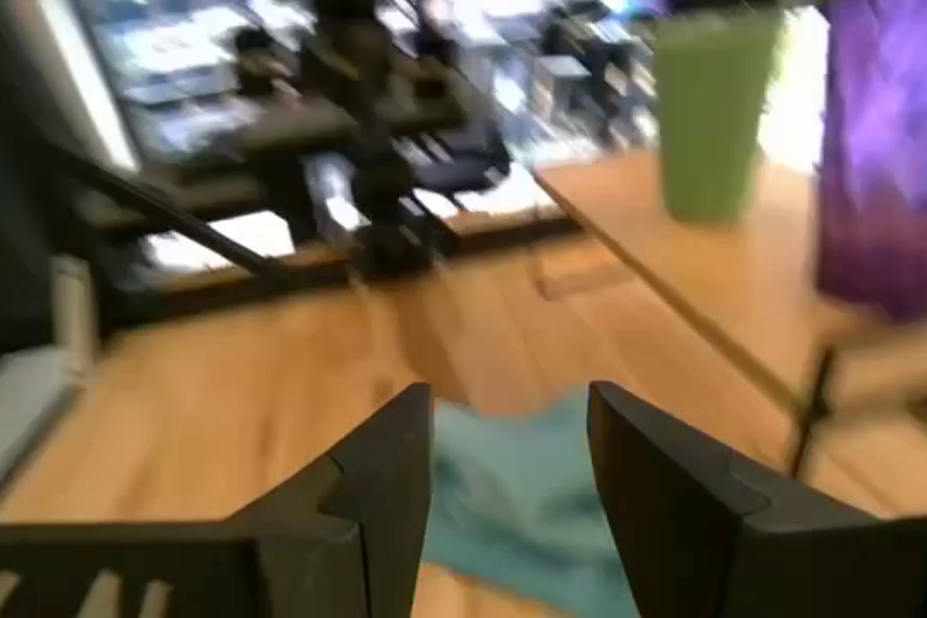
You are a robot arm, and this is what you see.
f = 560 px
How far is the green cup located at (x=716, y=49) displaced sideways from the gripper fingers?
right 13.9 centimeters
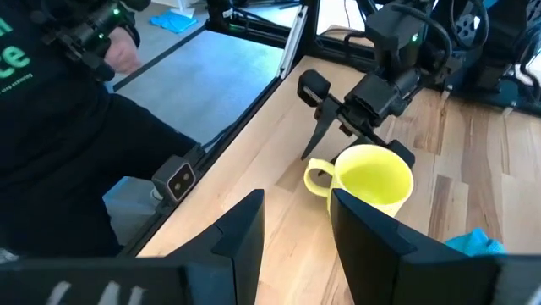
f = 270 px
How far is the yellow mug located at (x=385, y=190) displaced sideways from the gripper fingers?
right 11.5 centimeters
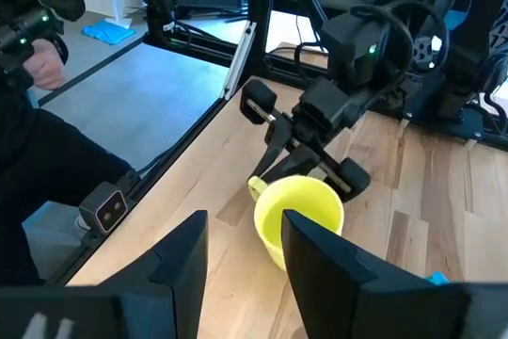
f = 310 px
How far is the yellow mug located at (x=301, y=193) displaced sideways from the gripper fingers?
right 7.0 centimeters
